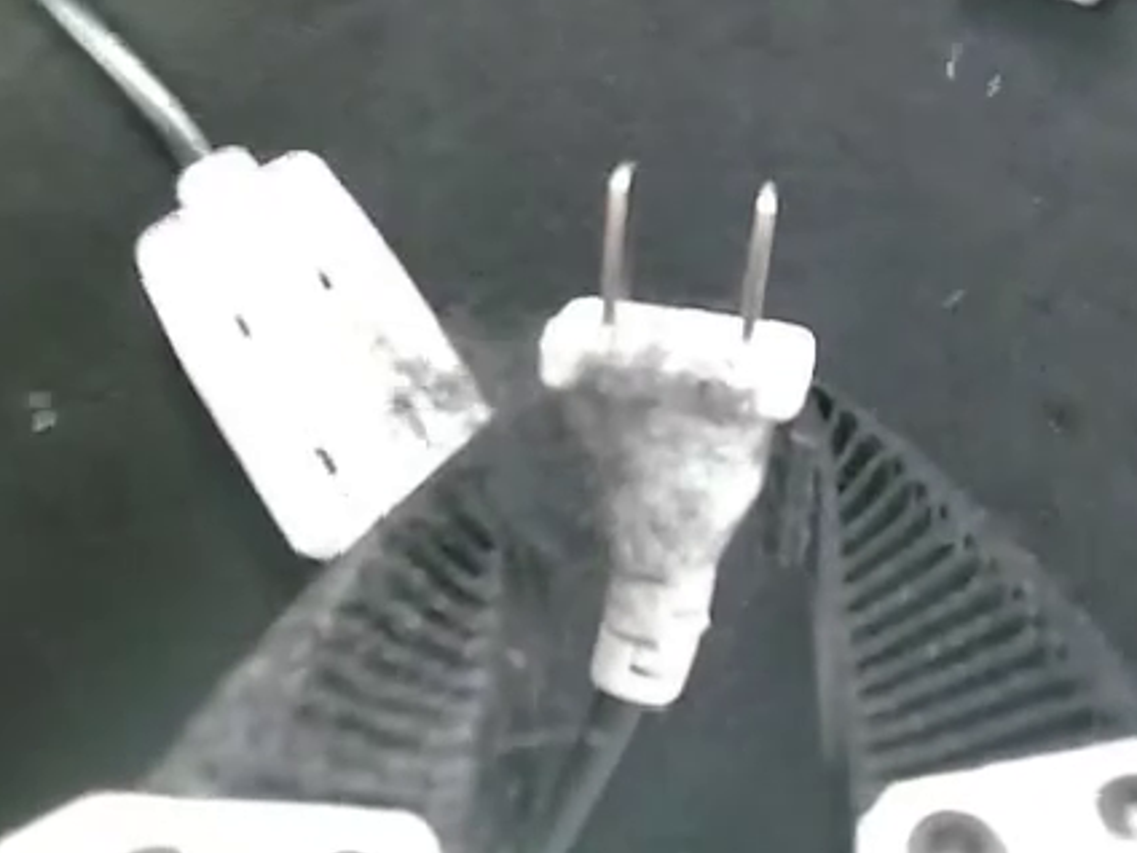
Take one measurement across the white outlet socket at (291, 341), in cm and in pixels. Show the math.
Real size ≈ 3.0 cm
Edges: (203, 397), (405, 271)
Size in the image = √((405 - 203)² + (397 - 271)²) = 238 px
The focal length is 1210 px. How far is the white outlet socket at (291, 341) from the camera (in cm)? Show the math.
Depth = focal length × real size / size in the image = 1210 × 3.0 / 238 = 15.3 cm
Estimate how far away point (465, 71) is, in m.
0.195
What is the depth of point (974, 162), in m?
0.210
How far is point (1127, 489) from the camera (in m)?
0.202
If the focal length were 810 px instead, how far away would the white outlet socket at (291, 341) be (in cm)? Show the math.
Depth = focal length × real size / size in the image = 810 × 3.0 / 238 = 10.2 cm
